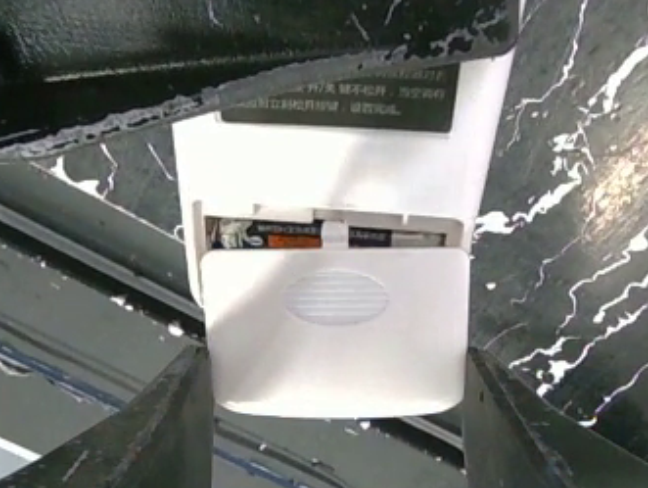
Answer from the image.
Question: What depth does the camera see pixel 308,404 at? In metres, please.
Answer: That's 0.149 metres.

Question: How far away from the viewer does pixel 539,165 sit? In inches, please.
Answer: It's 11.1 inches away.

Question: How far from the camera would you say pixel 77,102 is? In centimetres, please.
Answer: Roughly 10.7 centimetres.

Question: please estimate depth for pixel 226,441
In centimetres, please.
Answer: Around 38.4 centimetres.

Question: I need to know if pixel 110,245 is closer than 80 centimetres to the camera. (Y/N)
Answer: Y

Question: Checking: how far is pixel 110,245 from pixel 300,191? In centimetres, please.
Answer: approx 21.7 centimetres

